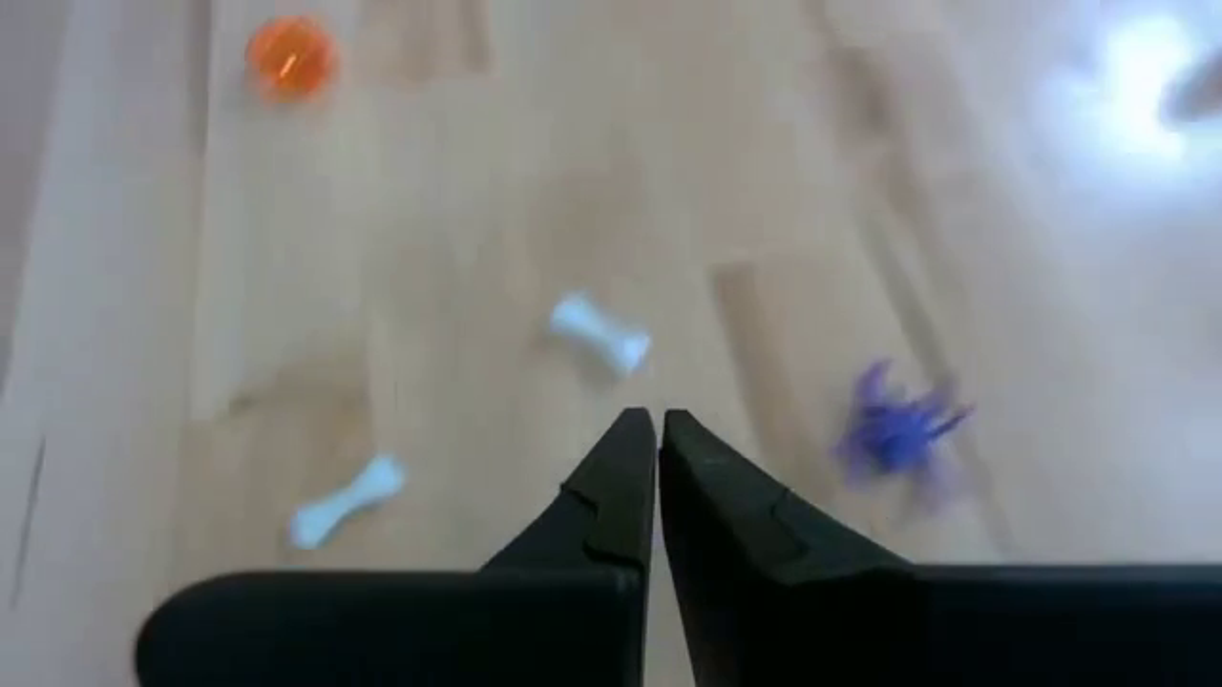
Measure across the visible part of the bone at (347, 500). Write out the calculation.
Actual size ≈ 2.7 cm
Opposite edges: (292, 539), (399, 465)
Apparent size = √((399 - 292)² + (539 - 465)²) = 130 px
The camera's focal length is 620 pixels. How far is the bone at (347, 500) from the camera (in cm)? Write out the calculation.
Depth = focal length · actual size / apparent size = 620 · 2.7 / 130 = 12.9 cm
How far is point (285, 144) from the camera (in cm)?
17.5
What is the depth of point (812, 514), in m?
0.069
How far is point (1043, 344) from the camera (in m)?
0.148
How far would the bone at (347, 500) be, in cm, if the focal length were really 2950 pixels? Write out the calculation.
Depth = focal length · actual size / apparent size = 2950 · 2.7 / 130 = 61.3 cm
